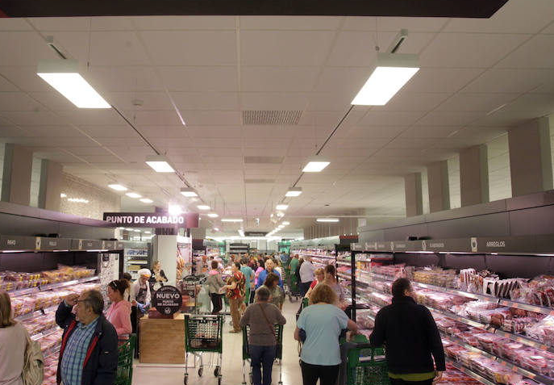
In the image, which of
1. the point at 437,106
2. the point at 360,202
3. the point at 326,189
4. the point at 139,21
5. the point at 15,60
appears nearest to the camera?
the point at 139,21

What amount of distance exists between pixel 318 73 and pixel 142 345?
5.49 m

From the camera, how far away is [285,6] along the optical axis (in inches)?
73.0

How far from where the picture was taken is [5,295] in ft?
11.7

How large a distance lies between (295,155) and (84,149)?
4.76m

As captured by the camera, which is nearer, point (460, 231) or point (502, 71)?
point (502, 71)

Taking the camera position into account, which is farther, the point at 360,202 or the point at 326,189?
the point at 360,202

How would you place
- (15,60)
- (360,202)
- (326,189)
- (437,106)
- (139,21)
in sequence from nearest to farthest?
(139,21) → (15,60) → (437,106) → (326,189) → (360,202)

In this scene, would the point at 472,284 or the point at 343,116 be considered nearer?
the point at 472,284

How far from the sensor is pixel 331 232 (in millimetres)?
31802

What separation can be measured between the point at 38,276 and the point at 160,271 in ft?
23.0

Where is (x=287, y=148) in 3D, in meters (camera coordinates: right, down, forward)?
(0.22, -0.95, 9.44)

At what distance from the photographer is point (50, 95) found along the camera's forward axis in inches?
238

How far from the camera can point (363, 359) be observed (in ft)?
16.1

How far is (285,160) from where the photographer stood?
34.7 feet

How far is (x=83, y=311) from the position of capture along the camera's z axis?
3.61 meters

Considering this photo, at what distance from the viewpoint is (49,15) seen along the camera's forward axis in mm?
1872

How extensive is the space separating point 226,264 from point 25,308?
66.6 ft

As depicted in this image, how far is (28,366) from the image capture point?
3611 mm

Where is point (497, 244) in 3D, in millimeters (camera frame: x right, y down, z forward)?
(1972, 459, 4047)

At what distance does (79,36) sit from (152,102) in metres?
2.02

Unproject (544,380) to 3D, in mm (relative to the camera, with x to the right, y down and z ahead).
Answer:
(2234, 1571, 3837)

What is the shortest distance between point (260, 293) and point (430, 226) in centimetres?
367
